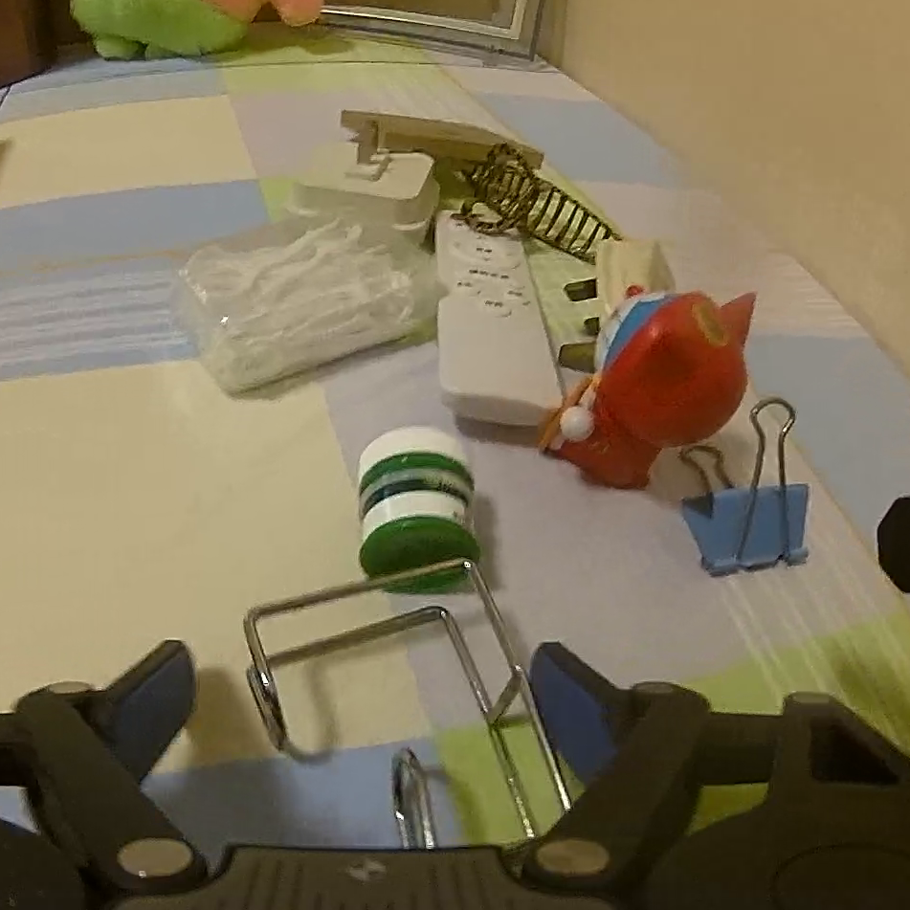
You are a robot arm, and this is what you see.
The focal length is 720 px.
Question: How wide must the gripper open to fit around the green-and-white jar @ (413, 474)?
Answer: ~2.9 cm.

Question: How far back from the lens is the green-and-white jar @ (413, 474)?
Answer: ~17.6 cm.

